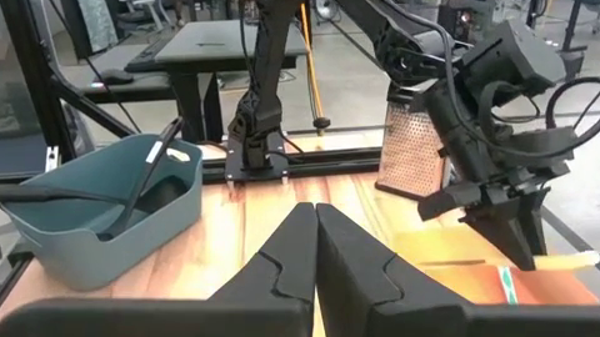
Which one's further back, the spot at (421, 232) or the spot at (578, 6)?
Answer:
The spot at (578, 6).
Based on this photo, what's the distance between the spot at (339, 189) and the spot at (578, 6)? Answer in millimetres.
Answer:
4975 mm.
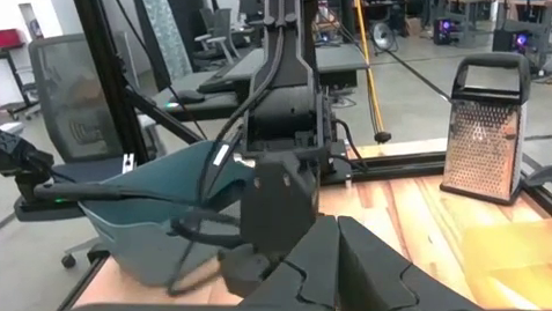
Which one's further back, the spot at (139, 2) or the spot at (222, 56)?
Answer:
The spot at (222, 56).
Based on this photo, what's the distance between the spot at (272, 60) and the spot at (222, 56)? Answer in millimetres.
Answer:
5031 mm.
